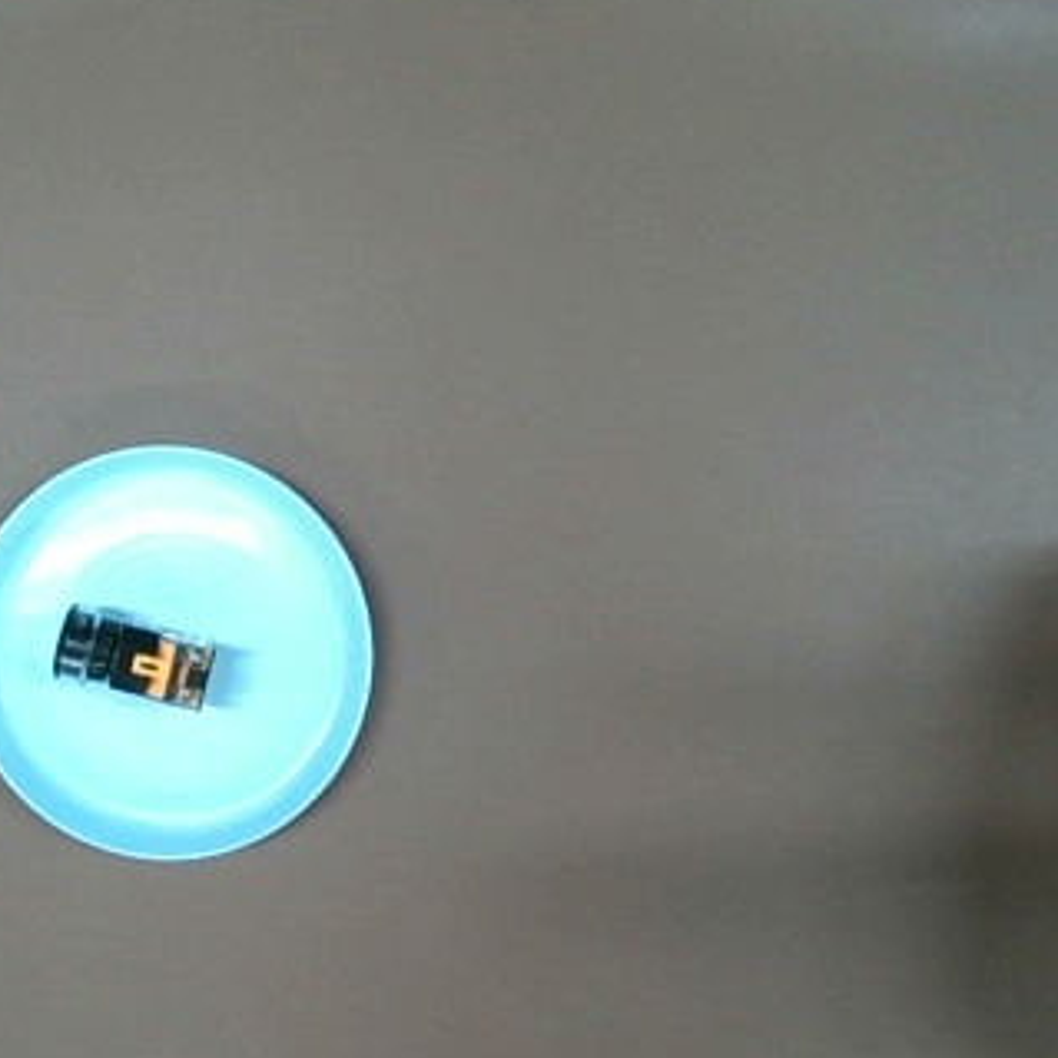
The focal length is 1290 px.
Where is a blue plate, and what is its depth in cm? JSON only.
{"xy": [164, 535], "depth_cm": 58.1}
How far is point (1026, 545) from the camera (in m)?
0.575
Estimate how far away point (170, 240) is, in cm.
57.6
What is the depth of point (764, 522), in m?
0.578
